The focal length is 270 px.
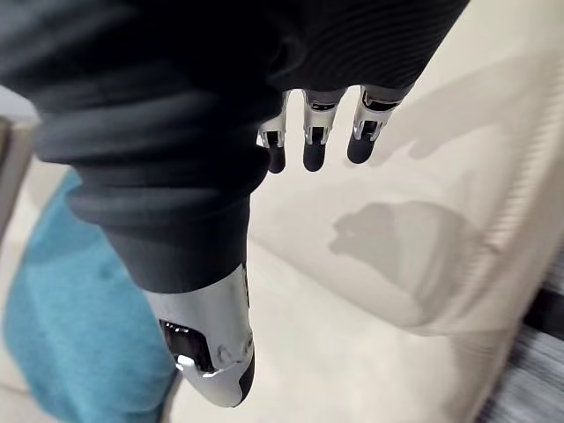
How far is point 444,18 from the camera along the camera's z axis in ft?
0.200

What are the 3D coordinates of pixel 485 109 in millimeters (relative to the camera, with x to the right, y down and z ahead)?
(177, -95, 222)

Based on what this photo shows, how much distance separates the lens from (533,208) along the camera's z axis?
207mm

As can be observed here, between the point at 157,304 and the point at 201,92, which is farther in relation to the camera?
the point at 157,304

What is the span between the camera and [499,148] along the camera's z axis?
21.4cm

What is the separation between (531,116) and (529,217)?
8.1cm

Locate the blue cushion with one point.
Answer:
(79, 308)

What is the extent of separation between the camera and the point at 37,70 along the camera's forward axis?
0.128 ft

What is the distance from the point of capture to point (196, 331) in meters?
0.074

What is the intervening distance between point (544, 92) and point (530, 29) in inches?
2.19

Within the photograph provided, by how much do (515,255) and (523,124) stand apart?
0.105 m

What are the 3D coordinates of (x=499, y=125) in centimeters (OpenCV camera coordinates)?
(18.4, -7.9, 21.6)

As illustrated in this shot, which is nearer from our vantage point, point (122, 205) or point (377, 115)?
point (122, 205)

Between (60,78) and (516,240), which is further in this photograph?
(516,240)

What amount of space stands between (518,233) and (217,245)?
253mm

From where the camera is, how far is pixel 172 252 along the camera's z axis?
61mm

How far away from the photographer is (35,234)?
19.89 inches

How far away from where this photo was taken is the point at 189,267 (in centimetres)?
6.4
